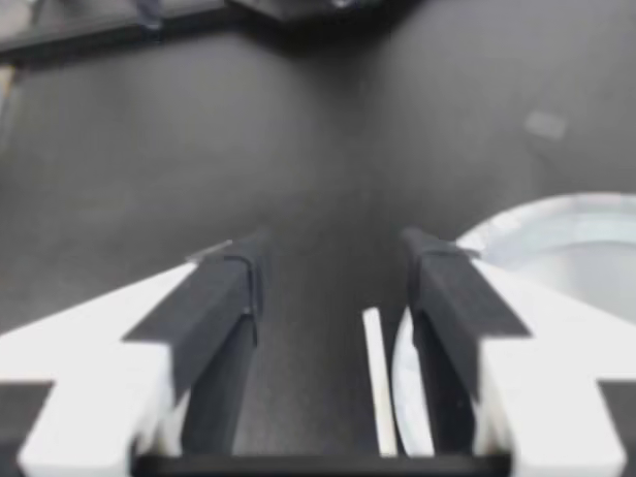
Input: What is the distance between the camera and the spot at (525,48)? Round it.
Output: 55 centimetres
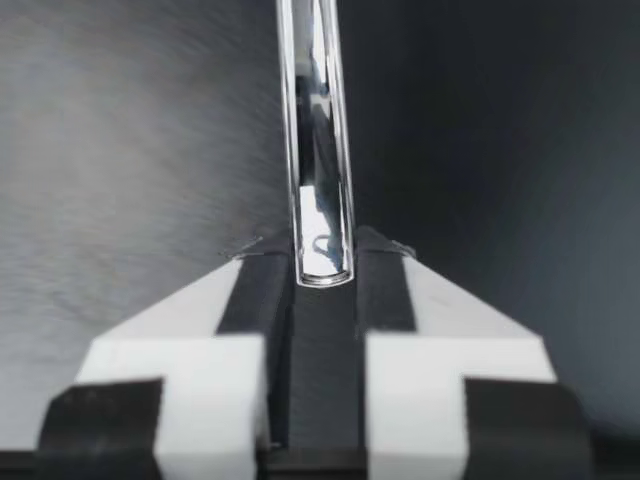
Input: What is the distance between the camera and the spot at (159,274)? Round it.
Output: 26 centimetres
